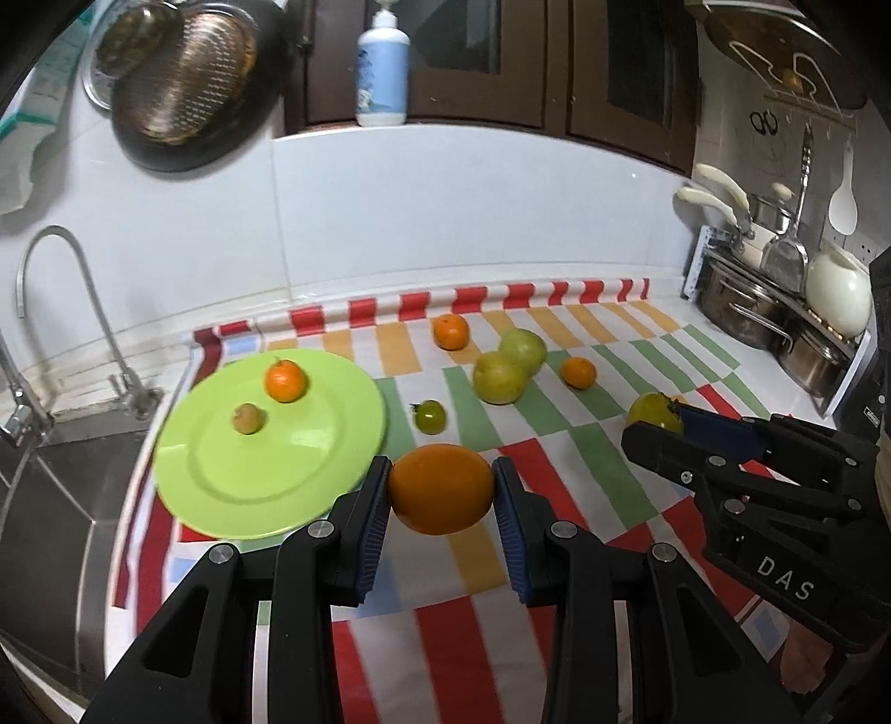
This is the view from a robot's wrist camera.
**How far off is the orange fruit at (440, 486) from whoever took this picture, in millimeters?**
100 millimeters

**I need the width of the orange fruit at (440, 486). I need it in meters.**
0.034 meters

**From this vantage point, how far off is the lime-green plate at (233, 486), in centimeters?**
22.7 centimeters

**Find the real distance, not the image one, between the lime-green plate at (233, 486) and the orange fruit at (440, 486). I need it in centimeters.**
21.5 centimeters

